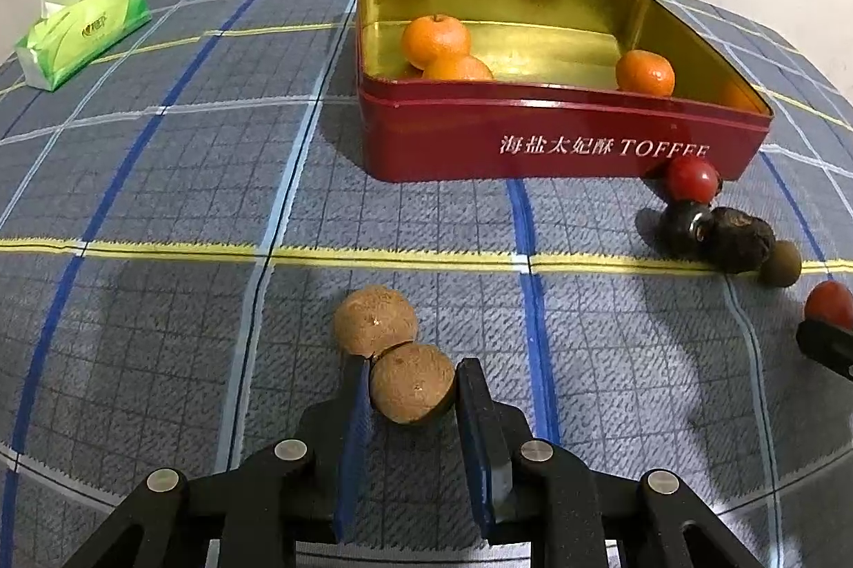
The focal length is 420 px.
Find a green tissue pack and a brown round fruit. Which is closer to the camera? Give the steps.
Green tissue pack: at (89, 12), depth ≈ 26.2 cm
Brown round fruit: at (376, 320), depth ≈ 12.0 cm
Comparison: 12.0 < 26.2
Closer to the camera: brown round fruit
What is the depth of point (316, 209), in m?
0.181
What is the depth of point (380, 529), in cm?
11.0
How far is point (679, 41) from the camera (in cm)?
24.4
